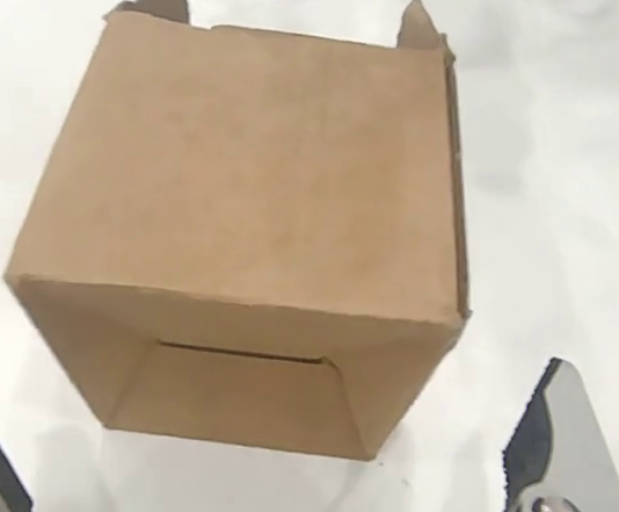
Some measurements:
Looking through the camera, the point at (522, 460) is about 10.3 cm away.
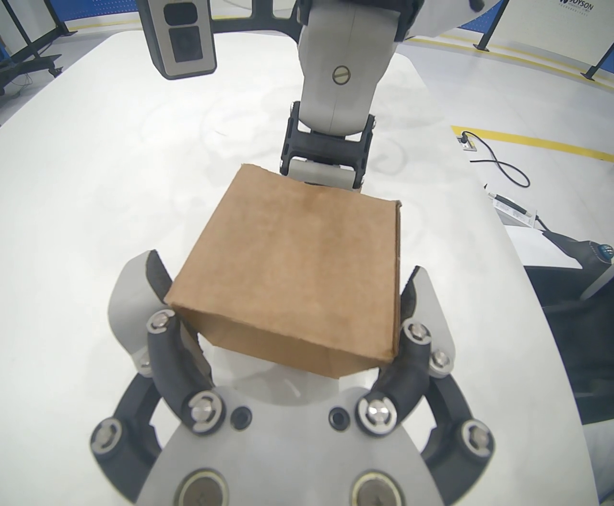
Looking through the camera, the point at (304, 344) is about 8.4 cm away.
